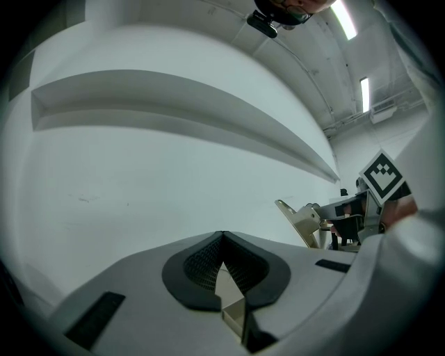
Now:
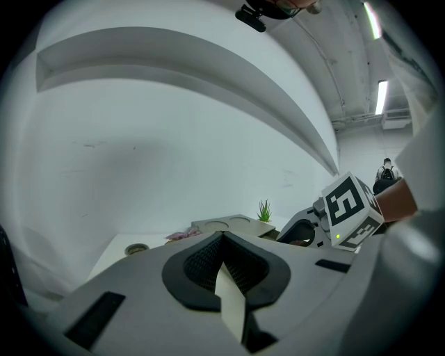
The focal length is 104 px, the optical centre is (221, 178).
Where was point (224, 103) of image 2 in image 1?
[215, 142]
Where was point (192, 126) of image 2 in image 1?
[183, 175]
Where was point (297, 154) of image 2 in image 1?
[295, 176]
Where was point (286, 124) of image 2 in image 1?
[280, 149]
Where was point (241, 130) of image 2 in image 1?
[235, 168]
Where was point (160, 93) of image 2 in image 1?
[148, 141]
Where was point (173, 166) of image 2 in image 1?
[168, 220]
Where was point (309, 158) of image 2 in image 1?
[308, 175]
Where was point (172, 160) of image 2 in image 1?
[166, 213]
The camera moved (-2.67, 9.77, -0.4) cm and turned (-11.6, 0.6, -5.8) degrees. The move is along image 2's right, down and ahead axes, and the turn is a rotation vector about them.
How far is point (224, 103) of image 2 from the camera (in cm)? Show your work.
Same point in image 1: (215, 142)
Lens distortion: too large to triangulate
Estimated depth ≈ 44.8 cm
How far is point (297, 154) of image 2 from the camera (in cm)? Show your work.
Same point in image 1: (295, 176)
Lens distortion: too large to triangulate
Estimated depth ≈ 81.3 cm
